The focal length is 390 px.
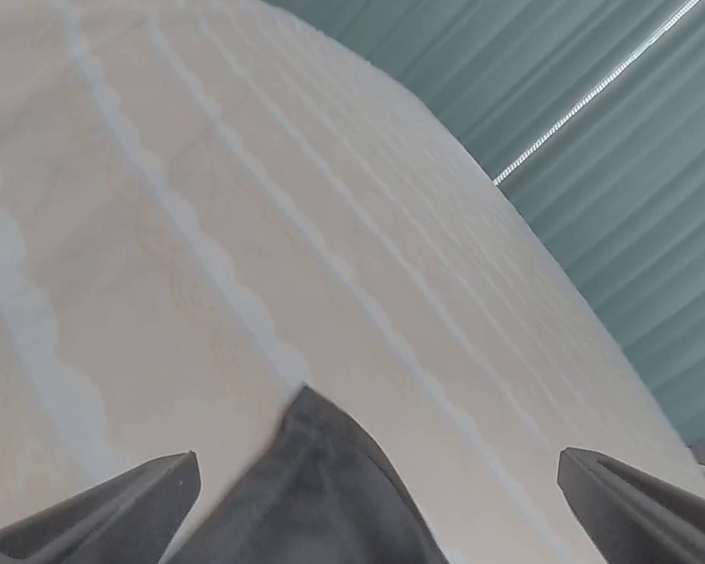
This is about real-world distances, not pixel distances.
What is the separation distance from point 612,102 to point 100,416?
59.47 inches

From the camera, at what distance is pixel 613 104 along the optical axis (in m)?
1.086

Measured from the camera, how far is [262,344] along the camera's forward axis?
0.152 m

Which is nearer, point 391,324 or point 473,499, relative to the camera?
point 473,499

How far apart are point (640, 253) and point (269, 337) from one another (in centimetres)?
141.9

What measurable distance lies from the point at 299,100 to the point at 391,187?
0.124 metres

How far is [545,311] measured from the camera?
0.521m

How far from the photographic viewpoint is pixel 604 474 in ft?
0.230

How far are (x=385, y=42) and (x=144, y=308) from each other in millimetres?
1652

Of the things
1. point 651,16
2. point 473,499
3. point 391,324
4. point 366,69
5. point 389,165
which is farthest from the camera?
point 651,16

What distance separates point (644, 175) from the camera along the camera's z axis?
3.558ft

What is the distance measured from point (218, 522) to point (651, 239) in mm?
1477

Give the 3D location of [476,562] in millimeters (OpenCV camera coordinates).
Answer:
(54, 128, 150)

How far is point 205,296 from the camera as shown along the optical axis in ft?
0.479

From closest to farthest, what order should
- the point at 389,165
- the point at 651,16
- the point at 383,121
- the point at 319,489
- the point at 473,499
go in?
the point at 319,489 < the point at 473,499 < the point at 389,165 < the point at 383,121 < the point at 651,16

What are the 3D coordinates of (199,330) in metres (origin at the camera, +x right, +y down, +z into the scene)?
(-0.055, 0.018, 0.136)

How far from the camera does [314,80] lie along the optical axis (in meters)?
0.435

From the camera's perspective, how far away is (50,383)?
9.0 centimetres

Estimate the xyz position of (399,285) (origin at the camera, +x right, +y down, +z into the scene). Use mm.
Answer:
(31, 2, 259)

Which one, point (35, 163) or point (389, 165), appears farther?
point (389, 165)

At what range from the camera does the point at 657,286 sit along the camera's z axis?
1129mm

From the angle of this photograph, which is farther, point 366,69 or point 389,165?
point 366,69

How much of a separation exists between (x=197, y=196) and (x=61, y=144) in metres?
0.065
